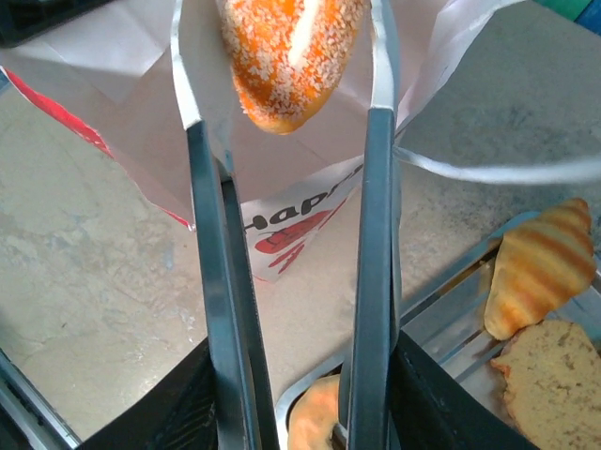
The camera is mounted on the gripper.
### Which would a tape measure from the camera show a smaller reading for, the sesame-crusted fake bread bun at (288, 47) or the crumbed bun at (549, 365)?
The sesame-crusted fake bread bun

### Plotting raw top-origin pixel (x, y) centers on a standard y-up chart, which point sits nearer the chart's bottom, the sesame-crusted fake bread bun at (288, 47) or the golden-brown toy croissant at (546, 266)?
The sesame-crusted fake bread bun

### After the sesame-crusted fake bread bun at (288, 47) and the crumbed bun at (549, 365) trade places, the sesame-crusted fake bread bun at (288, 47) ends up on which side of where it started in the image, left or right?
Right

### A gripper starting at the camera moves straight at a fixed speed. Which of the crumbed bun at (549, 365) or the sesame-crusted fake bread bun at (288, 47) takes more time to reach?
The crumbed bun

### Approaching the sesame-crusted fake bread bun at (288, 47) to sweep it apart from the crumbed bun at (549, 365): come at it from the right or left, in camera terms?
Right

